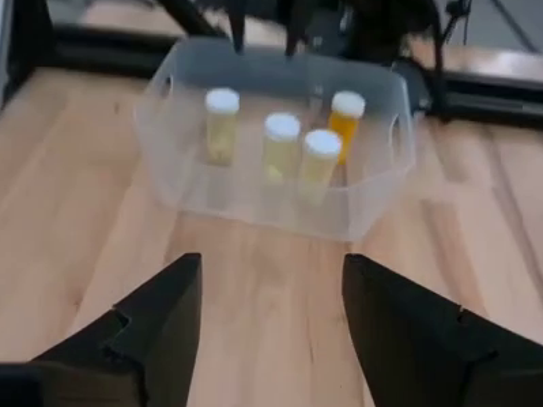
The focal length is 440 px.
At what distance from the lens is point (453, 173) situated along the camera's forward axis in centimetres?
42.4

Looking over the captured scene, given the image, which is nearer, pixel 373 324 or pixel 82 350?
pixel 82 350

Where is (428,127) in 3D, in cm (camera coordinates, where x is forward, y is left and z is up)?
(47.2, -16.2, 8.0)

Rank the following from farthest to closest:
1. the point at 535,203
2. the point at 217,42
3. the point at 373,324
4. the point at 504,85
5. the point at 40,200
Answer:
1. the point at 504,85
2. the point at 535,203
3. the point at 217,42
4. the point at 40,200
5. the point at 373,324

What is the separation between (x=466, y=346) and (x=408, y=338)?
1.3 cm

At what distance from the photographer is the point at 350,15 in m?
0.443

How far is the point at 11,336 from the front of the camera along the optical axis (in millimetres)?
260

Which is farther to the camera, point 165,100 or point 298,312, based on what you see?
point 165,100

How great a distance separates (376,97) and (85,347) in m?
0.365

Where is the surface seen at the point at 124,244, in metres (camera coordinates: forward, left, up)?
(0.319, 0.109, -0.030)

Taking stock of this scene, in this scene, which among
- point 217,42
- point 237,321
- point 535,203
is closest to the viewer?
point 237,321

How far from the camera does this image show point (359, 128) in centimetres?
40.6

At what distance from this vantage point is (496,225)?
0.384 metres

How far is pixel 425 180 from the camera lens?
0.413m

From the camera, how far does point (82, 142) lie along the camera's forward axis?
38.9cm

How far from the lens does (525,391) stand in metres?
0.052

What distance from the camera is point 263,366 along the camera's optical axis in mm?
272

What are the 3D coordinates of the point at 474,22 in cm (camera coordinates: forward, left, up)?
(280.5, -125.1, 112.4)

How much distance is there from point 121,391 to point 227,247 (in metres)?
0.281

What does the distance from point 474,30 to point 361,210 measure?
286.3 cm

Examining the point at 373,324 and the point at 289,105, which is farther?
the point at 289,105

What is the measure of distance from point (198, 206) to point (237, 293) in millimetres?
78

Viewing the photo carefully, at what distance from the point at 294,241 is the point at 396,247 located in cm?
8.0
